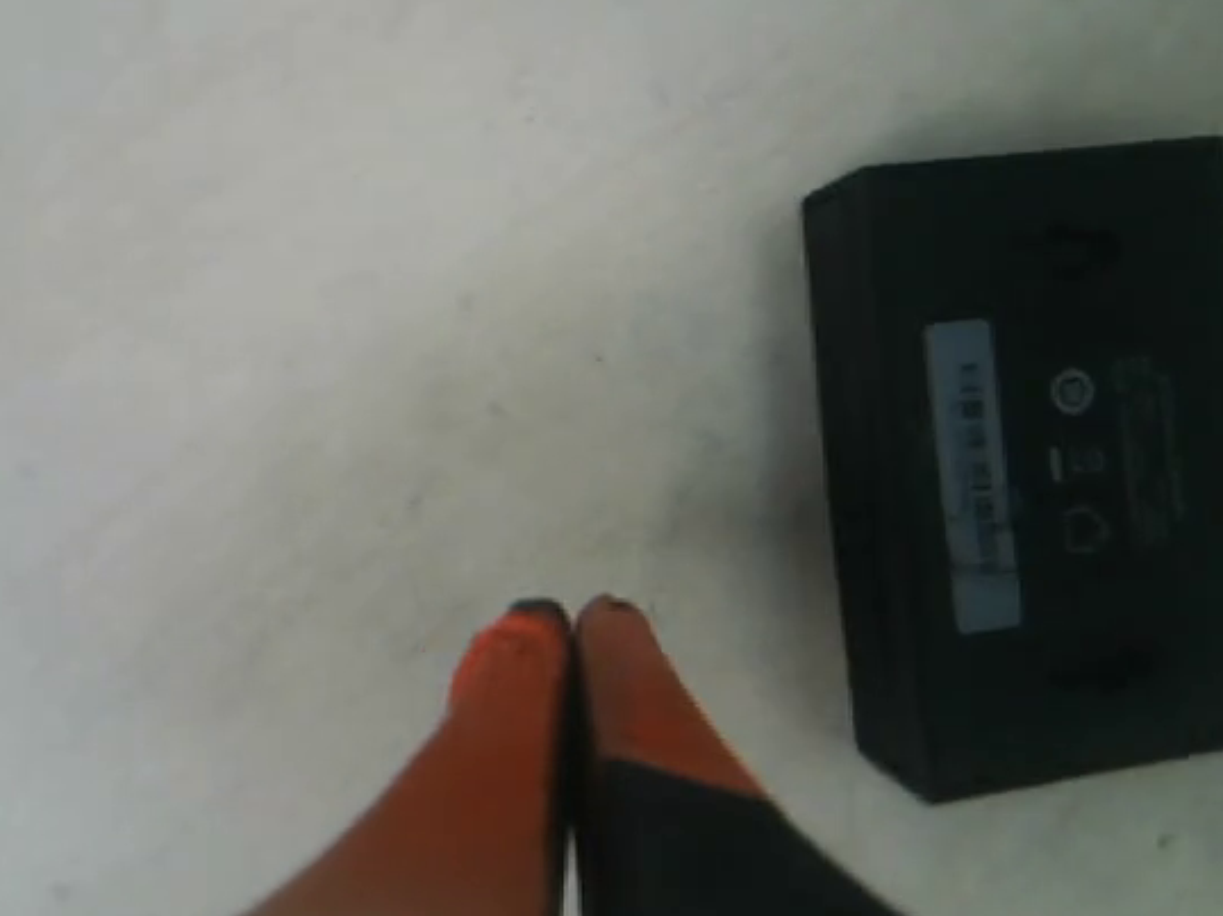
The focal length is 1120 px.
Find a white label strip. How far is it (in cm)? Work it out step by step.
Location: (974, 473)
Opposite edges: (957, 321), (988, 630)
Size in pixels = sqrt((988 - 957)^2 + (630 - 321)^2) = 311 px
Actual size: about 3.9 cm
Distance = focal length * actual size / size in pixels = 1120 * 3.9 / 311 = 14.0 cm
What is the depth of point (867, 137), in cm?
16.4
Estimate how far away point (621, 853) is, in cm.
7.4
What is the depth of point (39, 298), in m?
0.15
